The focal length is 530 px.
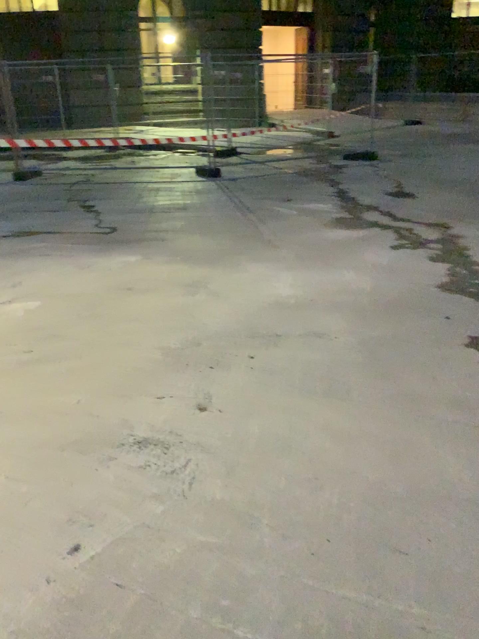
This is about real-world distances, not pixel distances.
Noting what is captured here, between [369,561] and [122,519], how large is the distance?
87cm

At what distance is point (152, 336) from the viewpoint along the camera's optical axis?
11.1ft

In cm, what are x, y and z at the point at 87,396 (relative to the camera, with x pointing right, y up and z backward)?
(-77, -43, -270)

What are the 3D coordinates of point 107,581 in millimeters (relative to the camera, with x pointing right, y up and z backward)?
(-413, -846, -1668)

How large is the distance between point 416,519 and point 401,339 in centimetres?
153

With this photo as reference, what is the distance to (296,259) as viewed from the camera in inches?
190

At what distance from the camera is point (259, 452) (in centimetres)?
227

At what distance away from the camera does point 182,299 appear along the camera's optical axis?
13.0ft

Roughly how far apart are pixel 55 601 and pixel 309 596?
2.54 feet

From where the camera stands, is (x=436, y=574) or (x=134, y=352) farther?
(x=134, y=352)

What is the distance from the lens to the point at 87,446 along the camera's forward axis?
2.31 metres

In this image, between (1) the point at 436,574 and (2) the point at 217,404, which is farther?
(2) the point at 217,404

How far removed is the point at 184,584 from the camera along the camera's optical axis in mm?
1657

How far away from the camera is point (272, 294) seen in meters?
4.02

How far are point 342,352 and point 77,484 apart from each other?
168 centimetres

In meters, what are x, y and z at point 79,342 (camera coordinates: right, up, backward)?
(-0.99, -0.18, -3.32)

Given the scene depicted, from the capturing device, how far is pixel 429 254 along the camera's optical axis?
4816 millimetres

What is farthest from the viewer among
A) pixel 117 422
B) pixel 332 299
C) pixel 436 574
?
pixel 332 299

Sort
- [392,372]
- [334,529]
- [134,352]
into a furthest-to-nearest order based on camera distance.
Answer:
[134,352] > [392,372] > [334,529]

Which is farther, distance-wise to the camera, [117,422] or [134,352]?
[134,352]

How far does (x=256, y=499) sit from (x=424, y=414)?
0.98 metres

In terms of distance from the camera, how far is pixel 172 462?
2209 mm

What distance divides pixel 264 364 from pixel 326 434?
0.71 m
